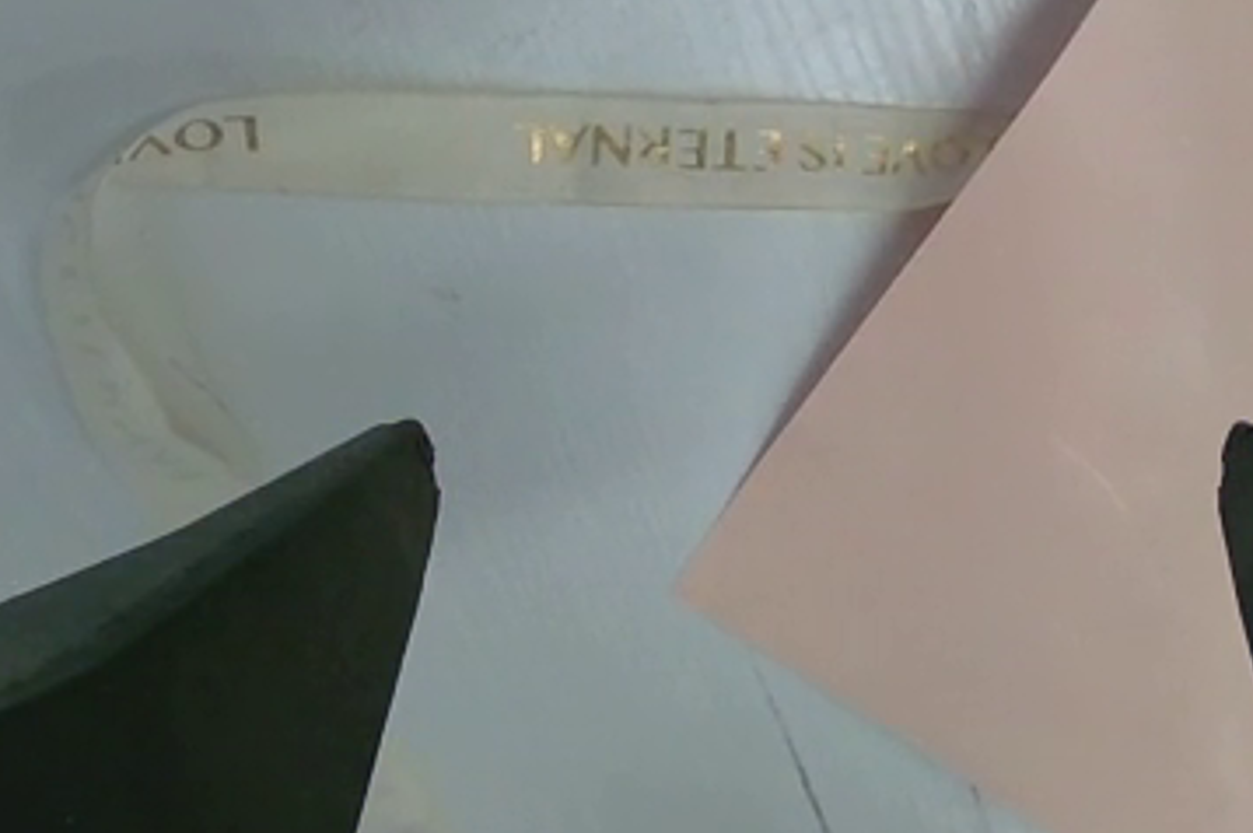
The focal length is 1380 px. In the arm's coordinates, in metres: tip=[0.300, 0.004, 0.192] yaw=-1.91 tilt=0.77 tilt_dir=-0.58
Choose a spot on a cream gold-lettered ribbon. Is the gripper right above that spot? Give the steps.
Cream gold-lettered ribbon: pixel (390, 145)
Going straight down, the gripper lands at: (663, 268)
Error right in the image ≈ -0.059 m
Error up in the image ≈ 0.029 m
Image right, in the arm's axes = (cos(yaw), sin(yaw)) = (cos(-1.91), sin(-1.91)) = (-0.333, -0.943)
Image up, in the arm's axes = (-sin(yaw), cos(yaw)) = (0.943, -0.333)
Move = error right × image right + error up × image up = -0.059 × (-0.333, -0.943) + 0.029 × (0.943, -0.333) = (0.047, 0.046) m
Target = tip + move = (0.300, 0.004) + (0.047, 0.046) = (0.347, 0.050) m
Distance to move = √(0.047² + 0.046²) = 0.066 m
Lined up (within 0.02 m)? 0.066 ≥ 0.02, so no
